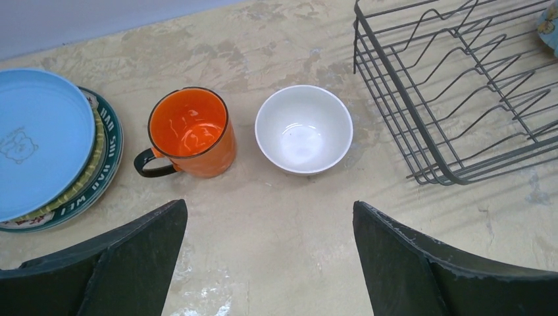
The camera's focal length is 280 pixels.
To centre the handle @ (146,156), which direction would be counterproductive to pan, right or left?
[A] right
[B] left
Answer: A
Say someone nudges the handle @ (146,156) straight toward the middle of the picture. Would it slide right or left?
[A] left
[B] right
Answer: B
